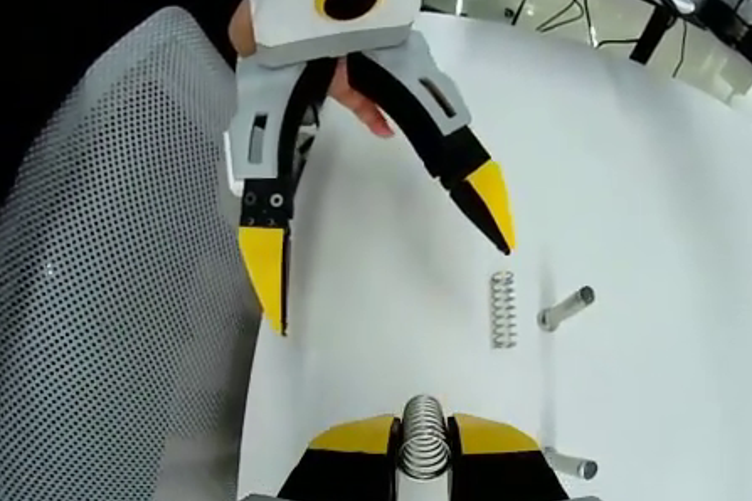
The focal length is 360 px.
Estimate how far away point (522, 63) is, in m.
0.363
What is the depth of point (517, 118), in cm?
32.0
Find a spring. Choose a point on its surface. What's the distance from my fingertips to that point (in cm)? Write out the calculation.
Where the fingertips would meet: at (421, 426), depth ~ 12.5 cm
Spring: at (503, 295), depth ~ 24.3 cm
Forward = object depth - fingertip depth = 24.3 - 12.5 = 11.8 cm
Right of the fingertips ~ 6.1 cm
Down from the fingertips ~ -4.0 cm
Distance = sqrt(forward**2 + right**2 + down**2) = sqrt(11.8**2 + 6.1**2 + (-4.0)**2) = 13.9 cm
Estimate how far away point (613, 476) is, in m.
0.193
